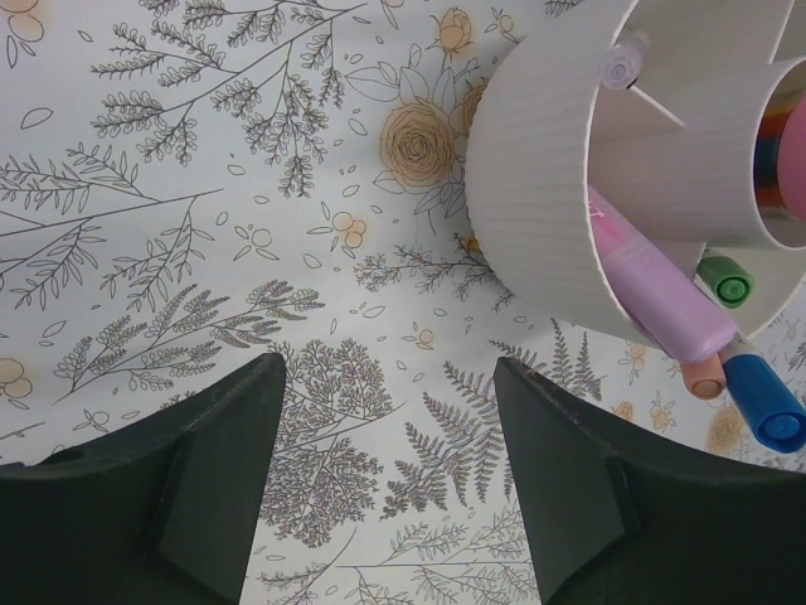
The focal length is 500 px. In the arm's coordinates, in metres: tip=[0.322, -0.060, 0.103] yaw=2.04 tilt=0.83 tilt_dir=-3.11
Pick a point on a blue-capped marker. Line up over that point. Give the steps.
Blue-capped marker: pixel (773, 415)
Where the gripper would land: (312, 321)
Gap right in the image ≈ 0.100 m
Gap up in the image ≈ -0.014 m
Image right, in the arm's axes = (cos(yaw), sin(yaw)) = (cos(2.04), sin(2.04)) = (-0.452, 0.892)
Image up, in the arm's axes = (-sin(yaw), cos(yaw)) = (-0.892, -0.452)
Move = gap right × image right + gap up × image up = 0.100 × (-0.452, 0.892) + (-0.014) × (-0.892, -0.452) = (-0.033, 0.096) m
New position = tip + move = (0.322, -0.060) + (-0.033, 0.096) = (0.289, 0.036) m
Length of the move = √((-0.033)² + 0.096²) = 0.102 m
Lined up before moving (within 0.02 m)? 0.102 ≥ 0.02, so no
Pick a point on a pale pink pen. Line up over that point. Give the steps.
Pale pink pen: pixel (652, 290)
Where the gripper would land: (312, 321)
Gap right in the image ≈ 0.090 m
Gap up in the image ≈ 0.021 m
Image right, in the arm's axes = (cos(yaw), sin(yaw)) = (cos(2.04), sin(2.04)) = (-0.452, 0.892)
Image up, in the arm's axes = (-sin(yaw), cos(yaw)) = (-0.892, -0.452)
Move = gap right × image right + gap up × image up = 0.090 × (-0.452, 0.892) + 0.021 × (-0.892, -0.452) = (-0.059, 0.071) m
New position = tip + move = (0.322, -0.060) + (-0.059, 0.071) = (0.263, 0.011) m
Length of the move = √((-0.059)² + 0.071²) = 0.092 m
Lined up before moving (within 0.02 m)? 0.092 ≥ 0.02, so no
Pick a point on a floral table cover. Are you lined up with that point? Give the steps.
Floral table cover: pixel (231, 173)
Where the gripper would land: (312, 321)
Gap right in the image ≈ -0.034 m
Gap up in the image ≈ 0.064 m
Image right, in the arm's axes = (cos(yaw), sin(yaw)) = (cos(2.04), sin(2.04)) = (-0.452, 0.892)
Image up, in the arm's axes = (-sin(yaw), cos(yaw)) = (-0.892, -0.452)
Move = gap right × image right + gap up × image up = -0.034 × (-0.452, 0.892) + 0.064 × (-0.892, -0.452) = (-0.042, -0.059) m
New position = tip + move = (0.322, -0.060) + (-0.042, -0.059) = (0.280, -0.119) m
Length of the move = √((-0.042)² + (-0.059)²) = 0.072 m
Lined up (within 0.02 m)? 0.072 ≥ 0.02, so no
